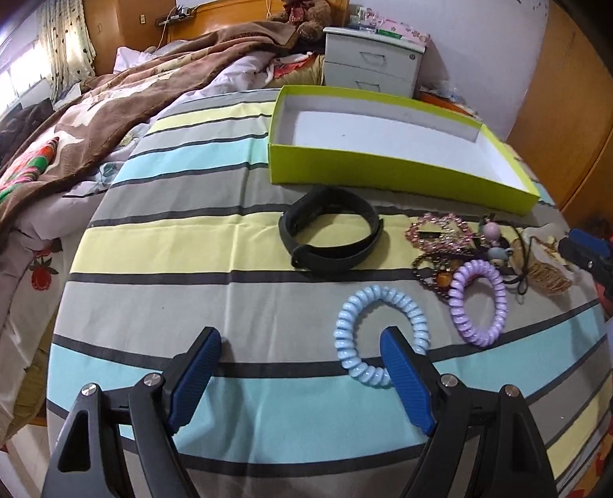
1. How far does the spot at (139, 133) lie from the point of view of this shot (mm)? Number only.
356
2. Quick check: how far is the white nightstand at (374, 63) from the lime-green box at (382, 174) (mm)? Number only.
907
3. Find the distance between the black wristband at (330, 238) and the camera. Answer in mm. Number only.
152
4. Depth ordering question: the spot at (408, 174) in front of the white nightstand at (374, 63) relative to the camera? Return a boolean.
true
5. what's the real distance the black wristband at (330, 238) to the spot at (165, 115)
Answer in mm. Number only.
315
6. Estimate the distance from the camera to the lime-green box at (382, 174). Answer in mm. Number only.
167
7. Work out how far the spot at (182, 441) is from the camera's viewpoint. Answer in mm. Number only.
79
